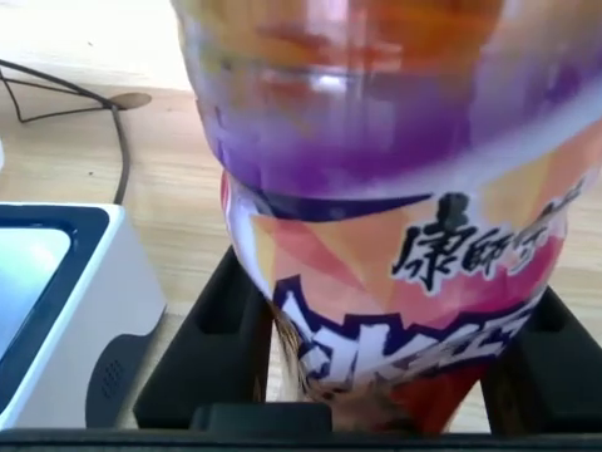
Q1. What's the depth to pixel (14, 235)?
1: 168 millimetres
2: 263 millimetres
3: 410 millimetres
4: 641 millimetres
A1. 1: 168 millimetres

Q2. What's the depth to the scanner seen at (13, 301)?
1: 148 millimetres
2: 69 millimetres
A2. 1: 148 millimetres

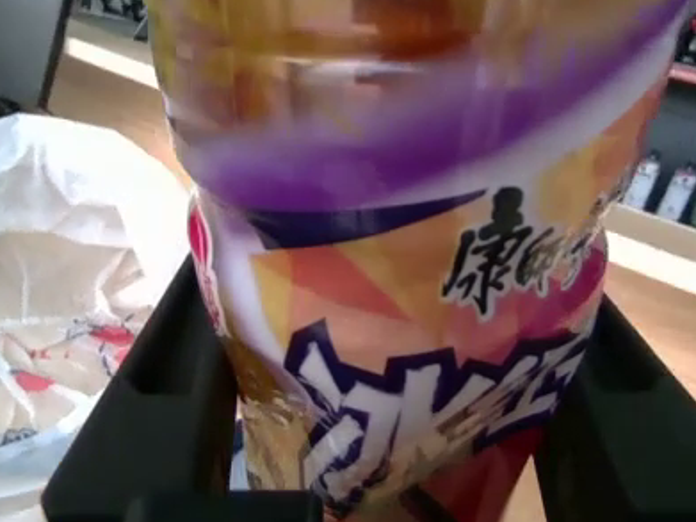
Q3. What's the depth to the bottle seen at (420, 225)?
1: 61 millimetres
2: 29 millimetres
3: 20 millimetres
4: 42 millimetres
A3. 1: 61 millimetres

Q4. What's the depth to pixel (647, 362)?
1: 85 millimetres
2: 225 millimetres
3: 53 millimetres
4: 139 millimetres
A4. 1: 85 millimetres

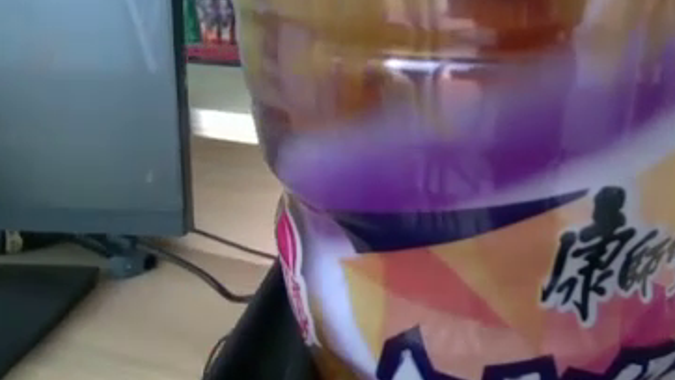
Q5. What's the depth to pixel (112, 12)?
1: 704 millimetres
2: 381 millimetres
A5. 2: 381 millimetres

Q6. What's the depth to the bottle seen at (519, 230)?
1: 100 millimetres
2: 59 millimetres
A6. 2: 59 millimetres

